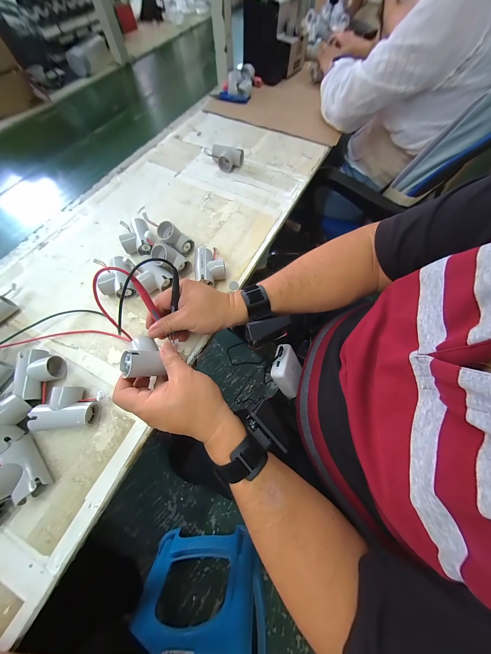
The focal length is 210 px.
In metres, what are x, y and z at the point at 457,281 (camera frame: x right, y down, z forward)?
(0.191, -0.041, 0.190)

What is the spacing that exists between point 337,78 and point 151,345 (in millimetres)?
821

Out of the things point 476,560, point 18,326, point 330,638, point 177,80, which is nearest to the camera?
point 476,560

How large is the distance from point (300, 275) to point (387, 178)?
0.664 m

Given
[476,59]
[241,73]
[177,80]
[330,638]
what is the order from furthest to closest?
[177,80] → [241,73] → [476,59] → [330,638]

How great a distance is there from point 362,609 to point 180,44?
1.792 meters

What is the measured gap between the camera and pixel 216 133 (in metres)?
0.593

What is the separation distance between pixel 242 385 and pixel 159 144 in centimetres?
94.6

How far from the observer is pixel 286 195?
19.25 inches

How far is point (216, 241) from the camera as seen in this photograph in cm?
44.2

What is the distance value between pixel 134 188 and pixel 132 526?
1.180m

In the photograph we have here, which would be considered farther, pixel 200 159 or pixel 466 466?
pixel 200 159

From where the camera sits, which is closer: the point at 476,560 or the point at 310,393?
the point at 476,560

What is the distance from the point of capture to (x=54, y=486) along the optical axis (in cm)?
27.4

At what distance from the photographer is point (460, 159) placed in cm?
48.6

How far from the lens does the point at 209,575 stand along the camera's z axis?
0.805 meters

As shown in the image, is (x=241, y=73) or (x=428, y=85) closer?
(x=428, y=85)

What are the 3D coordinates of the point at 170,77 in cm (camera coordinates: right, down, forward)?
(-34.0, -113.2, 95.6)

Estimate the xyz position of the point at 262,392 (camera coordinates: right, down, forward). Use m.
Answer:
(0.081, 0.323, 1.035)

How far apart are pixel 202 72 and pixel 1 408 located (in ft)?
4.732

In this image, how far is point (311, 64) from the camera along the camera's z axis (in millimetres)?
703

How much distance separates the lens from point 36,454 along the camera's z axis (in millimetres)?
276

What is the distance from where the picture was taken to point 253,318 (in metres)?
0.316
